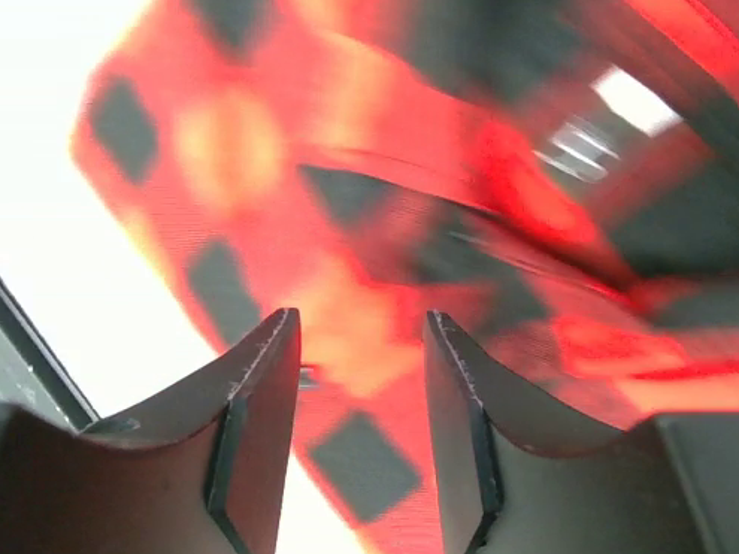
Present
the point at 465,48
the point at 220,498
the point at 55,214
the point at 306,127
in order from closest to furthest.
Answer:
the point at 220,498 → the point at 465,48 → the point at 306,127 → the point at 55,214

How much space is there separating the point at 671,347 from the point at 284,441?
0.133 metres

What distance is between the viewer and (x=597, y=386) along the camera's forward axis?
199mm

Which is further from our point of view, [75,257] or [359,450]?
[75,257]

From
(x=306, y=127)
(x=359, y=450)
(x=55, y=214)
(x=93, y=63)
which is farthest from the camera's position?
(x=55, y=214)

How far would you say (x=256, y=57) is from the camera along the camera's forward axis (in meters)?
0.199

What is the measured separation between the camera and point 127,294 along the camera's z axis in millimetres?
305

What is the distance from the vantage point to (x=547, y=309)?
19.2cm

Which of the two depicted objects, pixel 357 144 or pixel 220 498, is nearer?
pixel 220 498

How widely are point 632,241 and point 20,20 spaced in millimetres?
293

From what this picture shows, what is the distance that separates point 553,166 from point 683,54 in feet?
0.156

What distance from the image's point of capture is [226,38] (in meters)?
0.203

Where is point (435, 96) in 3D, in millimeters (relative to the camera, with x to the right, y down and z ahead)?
(20, -56, 177)

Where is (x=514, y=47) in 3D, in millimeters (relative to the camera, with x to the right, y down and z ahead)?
(44, -71, 176)

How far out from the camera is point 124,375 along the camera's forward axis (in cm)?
32.5

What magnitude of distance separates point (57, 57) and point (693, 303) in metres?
0.292

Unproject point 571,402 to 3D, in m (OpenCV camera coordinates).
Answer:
(0.069, 0.043, 0.202)

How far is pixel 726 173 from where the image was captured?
17.2 centimetres

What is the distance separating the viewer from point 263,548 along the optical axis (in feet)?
0.339

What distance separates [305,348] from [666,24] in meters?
0.155

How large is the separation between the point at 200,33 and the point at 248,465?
170mm

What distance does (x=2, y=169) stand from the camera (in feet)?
1.027

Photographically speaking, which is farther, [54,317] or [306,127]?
[54,317]
